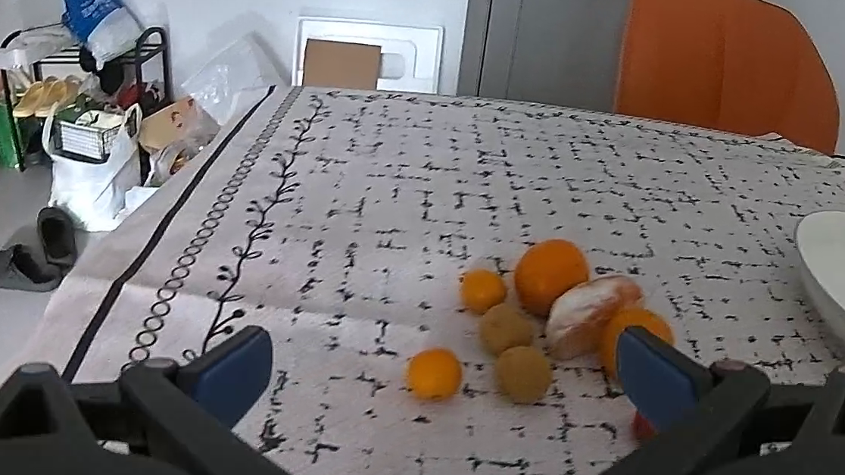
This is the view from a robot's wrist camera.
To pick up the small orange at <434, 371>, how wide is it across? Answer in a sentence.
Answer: The physical width of the small orange at <434, 371> comes out to 2.4 centimeters.
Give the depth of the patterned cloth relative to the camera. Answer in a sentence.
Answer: The camera is separated from the patterned cloth by 36.1 centimeters.
